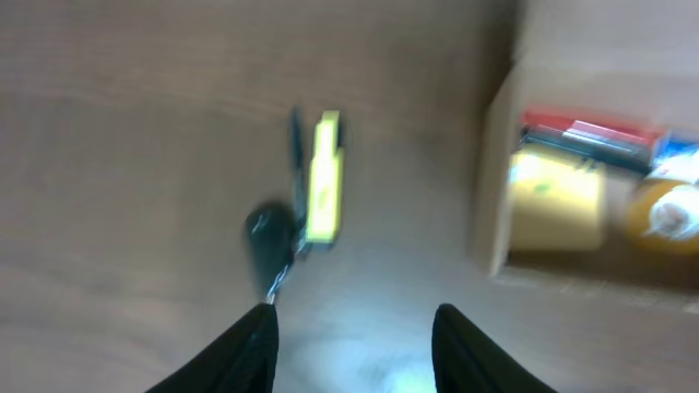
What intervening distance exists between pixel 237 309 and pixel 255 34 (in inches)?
10.82

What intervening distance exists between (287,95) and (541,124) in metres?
0.229

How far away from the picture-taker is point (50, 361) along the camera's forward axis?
36.5 cm

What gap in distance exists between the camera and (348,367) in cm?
31.3

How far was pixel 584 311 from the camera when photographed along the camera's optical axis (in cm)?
28.5

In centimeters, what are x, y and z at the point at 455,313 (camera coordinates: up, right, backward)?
(-2.8, 2.5, -8.5)

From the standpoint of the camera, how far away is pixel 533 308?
0.959ft

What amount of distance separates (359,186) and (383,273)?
0.268ft

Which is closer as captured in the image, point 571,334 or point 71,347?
point 571,334

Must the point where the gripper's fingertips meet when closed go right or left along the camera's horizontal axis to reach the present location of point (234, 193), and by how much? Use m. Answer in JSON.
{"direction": "left", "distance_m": 0.115}

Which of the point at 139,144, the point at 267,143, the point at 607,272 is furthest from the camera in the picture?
the point at 139,144

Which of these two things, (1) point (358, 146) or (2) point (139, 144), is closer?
(1) point (358, 146)

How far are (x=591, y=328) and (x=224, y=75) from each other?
406 mm

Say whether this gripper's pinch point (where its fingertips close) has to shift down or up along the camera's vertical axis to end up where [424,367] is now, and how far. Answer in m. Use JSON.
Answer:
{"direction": "down", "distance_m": 0.112}

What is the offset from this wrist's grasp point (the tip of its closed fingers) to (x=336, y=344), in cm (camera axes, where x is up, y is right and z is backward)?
(-9.8, -1.3, -22.2)

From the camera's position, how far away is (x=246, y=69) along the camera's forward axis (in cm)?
35.9

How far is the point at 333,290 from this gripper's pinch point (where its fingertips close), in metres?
0.233

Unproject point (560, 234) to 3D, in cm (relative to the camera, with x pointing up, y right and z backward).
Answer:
(-3.0, 16.9, -28.7)

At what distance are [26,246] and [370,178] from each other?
0.385 m

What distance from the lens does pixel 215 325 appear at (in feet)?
1.109

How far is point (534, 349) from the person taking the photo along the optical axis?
0.289 meters

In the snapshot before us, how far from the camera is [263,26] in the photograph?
360 millimetres

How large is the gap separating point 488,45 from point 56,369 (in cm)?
53.5

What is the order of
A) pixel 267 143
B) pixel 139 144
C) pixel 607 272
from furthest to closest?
pixel 139 144
pixel 267 143
pixel 607 272

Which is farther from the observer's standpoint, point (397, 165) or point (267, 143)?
point (267, 143)

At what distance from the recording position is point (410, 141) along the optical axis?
323mm

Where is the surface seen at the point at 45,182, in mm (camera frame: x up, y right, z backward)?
(16, -341, -389)
